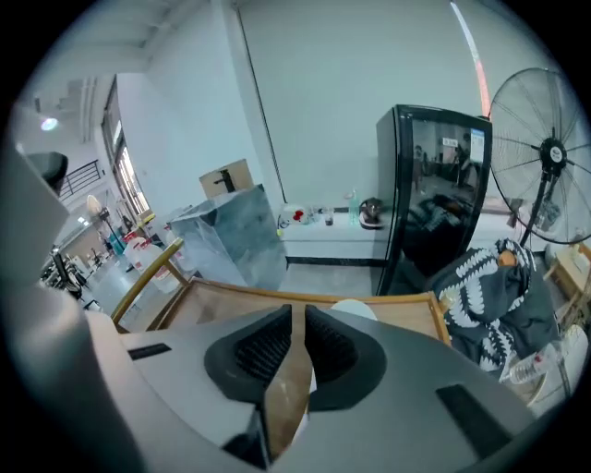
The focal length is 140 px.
- What is the depth value of the lengthwise slipper at (355, 309)?
- Approx. 0.223 meters
- quick check: the point at (404, 304) or the point at (362, 174) closer to cam?
- The point at (404, 304)
- How far do you reckon the point at (362, 174) is from the lengthwise slipper at (355, 309)?
- Approx. 1.004 meters
- In terms of distance from the camera, does the point at (343, 238) exceed the point at (376, 300)? Reply YES or NO.
- YES
